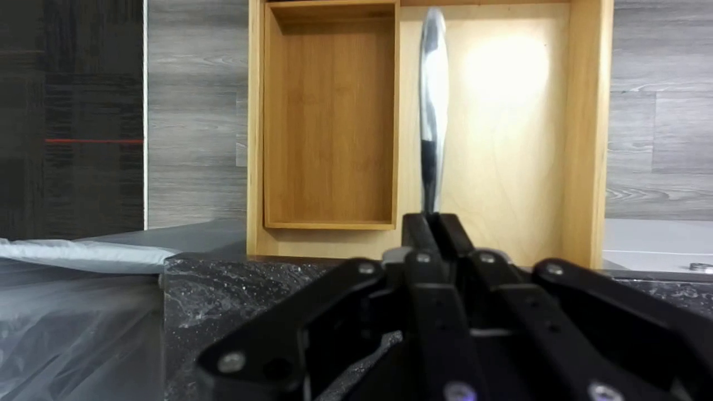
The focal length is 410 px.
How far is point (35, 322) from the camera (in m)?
0.701
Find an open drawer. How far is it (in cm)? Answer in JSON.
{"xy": [502, 167], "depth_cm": 50.6}
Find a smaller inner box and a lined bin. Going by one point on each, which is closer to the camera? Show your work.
Smaller inner box: at (331, 122), depth ≈ 51.4 cm
Lined bin: at (83, 312), depth ≈ 80.1 cm
Compare the depths: 51.4 < 80.1
Closer to the camera: smaller inner box
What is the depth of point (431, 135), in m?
0.171
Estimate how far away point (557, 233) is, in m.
0.500
